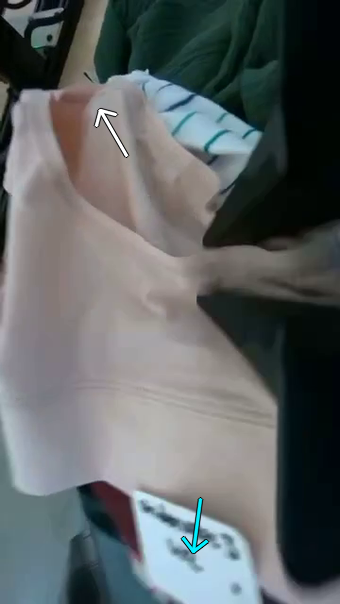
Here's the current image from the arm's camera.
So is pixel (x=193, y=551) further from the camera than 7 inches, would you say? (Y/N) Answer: N
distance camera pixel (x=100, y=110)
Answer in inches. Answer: Approximately 5.2 inches.
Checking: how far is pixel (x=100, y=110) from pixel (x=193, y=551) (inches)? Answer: Somewhere around 6.6 inches.
